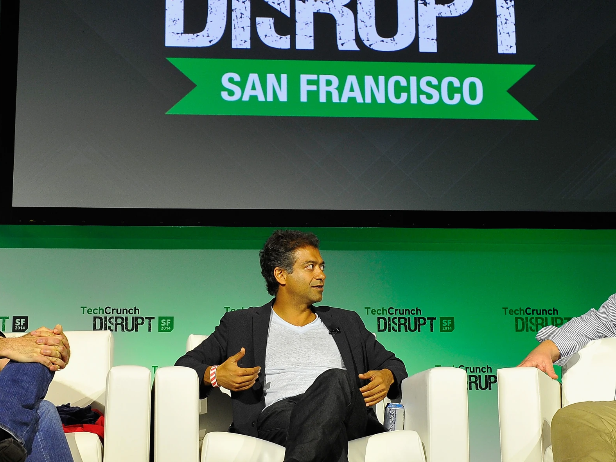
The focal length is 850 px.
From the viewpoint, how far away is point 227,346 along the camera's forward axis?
2.99m

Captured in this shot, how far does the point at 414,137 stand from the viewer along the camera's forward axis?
3.85 metres

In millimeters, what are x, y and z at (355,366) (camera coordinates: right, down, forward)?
(168, 475, 3001)

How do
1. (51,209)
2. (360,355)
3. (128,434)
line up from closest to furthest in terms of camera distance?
(128,434)
(360,355)
(51,209)

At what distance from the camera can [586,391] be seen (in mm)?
2908

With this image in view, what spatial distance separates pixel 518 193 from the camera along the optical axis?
382 cm

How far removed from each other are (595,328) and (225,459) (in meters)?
1.34

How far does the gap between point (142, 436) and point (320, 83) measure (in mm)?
1967

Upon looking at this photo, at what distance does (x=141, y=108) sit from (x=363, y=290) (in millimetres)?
1294

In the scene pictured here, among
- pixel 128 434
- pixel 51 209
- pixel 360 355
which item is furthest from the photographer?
pixel 51 209

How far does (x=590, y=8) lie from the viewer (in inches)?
157

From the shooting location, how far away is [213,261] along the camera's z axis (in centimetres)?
392

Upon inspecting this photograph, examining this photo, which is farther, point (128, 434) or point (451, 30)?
point (451, 30)

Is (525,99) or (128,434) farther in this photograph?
(525,99)

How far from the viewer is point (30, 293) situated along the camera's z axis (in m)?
3.83

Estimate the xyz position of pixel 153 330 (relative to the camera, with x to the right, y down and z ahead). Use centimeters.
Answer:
(-70, 45, 386)

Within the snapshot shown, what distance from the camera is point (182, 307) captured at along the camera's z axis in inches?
153

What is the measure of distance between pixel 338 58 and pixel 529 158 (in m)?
0.98

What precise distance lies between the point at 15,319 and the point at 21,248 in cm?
32

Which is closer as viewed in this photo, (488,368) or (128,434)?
(128,434)

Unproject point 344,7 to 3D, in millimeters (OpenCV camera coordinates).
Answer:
(166, -1022, 3897)

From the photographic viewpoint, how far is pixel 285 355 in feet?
9.75

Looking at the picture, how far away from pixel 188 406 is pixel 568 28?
259 centimetres
